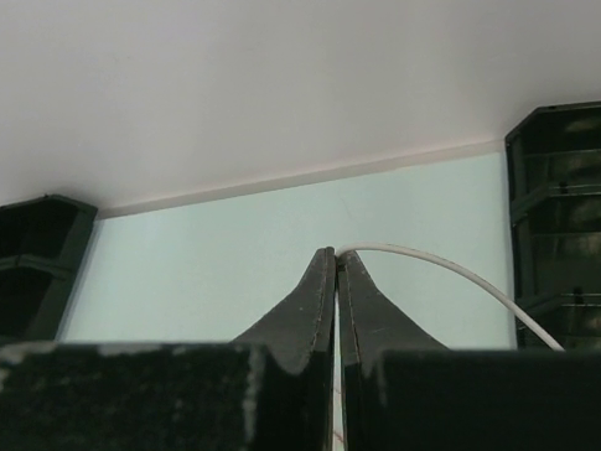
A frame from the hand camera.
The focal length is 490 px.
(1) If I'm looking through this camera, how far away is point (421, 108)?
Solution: The distance between the lens and point (421, 108) is 61.5 cm.
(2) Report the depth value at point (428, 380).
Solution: Relative to the camera, point (428, 380) sits at a depth of 3.2 cm.
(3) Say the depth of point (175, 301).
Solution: Along the camera's viewing axis, point (175, 301) is 69.5 cm out.
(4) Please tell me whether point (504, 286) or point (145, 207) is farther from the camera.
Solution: Ranking point (504, 286) and point (145, 207) by depth, the farther comes out as point (145, 207).
